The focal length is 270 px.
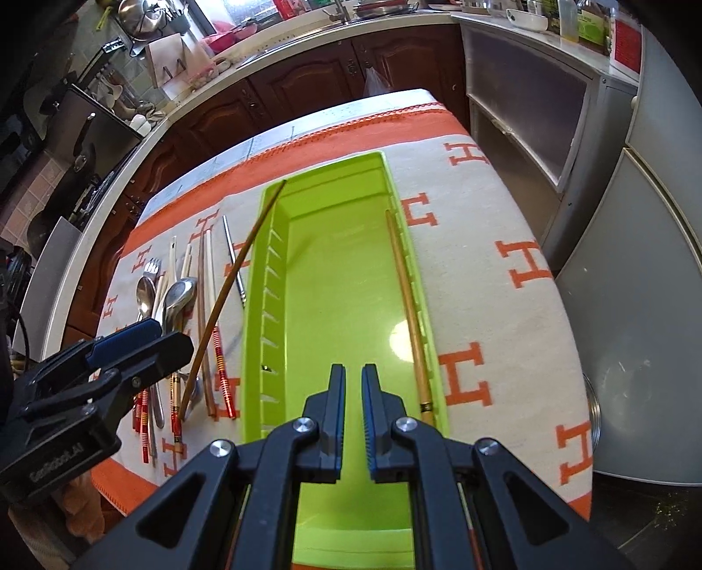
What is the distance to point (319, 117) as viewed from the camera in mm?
382

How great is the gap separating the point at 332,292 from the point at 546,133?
609mm

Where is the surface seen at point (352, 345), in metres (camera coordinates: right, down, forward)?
(0.001, 0.031, 0.191)

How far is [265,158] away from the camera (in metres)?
0.352

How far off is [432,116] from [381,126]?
0.073 metres

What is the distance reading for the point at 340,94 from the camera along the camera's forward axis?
0.730 metres

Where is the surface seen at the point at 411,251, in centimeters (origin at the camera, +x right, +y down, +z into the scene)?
(3.5, -3.0, 15.6)

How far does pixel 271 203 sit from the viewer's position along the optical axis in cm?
22.9

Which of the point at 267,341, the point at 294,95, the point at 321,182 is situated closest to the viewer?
the point at 267,341

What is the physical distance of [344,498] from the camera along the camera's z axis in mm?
145

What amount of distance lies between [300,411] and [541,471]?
0.174 m

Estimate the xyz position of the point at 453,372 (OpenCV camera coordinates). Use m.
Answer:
(0.067, 0.046, 0.163)

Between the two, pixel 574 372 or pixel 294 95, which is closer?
pixel 574 372

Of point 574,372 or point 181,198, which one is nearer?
point 574,372

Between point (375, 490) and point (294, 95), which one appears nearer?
point (375, 490)

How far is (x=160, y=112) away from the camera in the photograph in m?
0.695

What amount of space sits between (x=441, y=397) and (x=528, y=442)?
84 millimetres

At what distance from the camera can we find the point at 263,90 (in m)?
0.672

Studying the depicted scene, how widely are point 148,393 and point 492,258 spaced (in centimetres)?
36.8

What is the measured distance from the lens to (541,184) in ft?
1.634

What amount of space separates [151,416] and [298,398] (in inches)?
7.71

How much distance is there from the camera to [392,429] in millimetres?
78

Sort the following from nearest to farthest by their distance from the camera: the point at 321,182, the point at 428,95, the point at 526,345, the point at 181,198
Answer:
1. the point at 526,345
2. the point at 321,182
3. the point at 428,95
4. the point at 181,198
